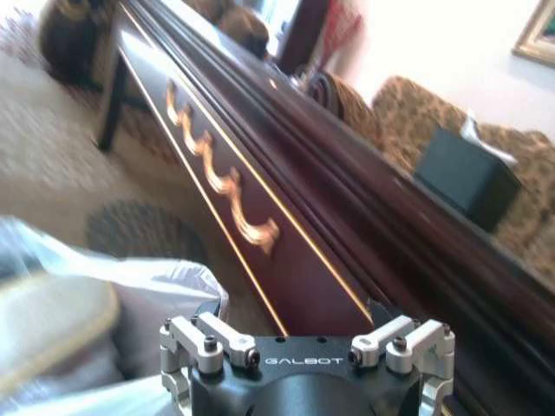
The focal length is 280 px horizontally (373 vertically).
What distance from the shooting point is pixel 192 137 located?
569mm

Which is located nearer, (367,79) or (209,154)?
(209,154)

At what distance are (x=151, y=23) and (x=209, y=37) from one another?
383 mm

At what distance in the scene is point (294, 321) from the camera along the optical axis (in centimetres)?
35.4

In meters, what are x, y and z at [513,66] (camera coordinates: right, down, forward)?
(1.540, -0.729, 1.842)

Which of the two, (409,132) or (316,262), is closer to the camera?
(316,262)

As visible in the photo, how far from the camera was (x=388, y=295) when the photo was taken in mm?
270

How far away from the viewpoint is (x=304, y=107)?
32.3 centimetres

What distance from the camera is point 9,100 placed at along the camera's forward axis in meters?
1.001

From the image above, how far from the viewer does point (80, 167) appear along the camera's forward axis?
94.7 cm

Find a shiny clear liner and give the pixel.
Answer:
(165, 290)

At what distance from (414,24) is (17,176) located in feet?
8.799

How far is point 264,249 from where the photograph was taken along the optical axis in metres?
0.403

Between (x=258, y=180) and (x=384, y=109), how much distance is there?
210.4cm

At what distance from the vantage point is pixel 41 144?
3.029ft

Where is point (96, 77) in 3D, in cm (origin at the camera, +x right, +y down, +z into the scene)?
(-92.4, -51.3, 140.1)

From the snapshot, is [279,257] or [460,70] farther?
[460,70]

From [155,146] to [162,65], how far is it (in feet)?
2.479
